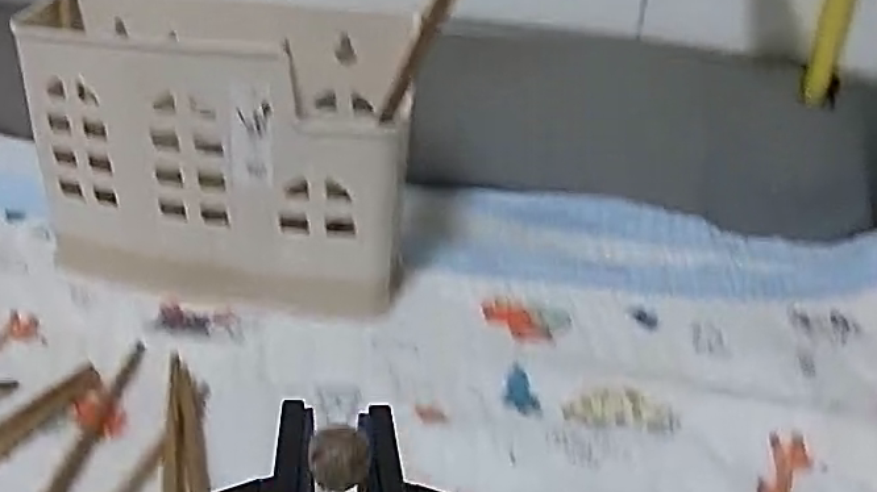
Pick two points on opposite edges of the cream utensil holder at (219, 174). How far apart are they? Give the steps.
Actual span ~ 15.6 cm
Edge pixels: (191, 300), (217, 1)
Span in the image = sqrt((217 - 191)**2 + (300 - 1)**2) = 300 px
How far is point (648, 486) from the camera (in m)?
0.31
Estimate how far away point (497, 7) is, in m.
0.47
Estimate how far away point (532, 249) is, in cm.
46.8
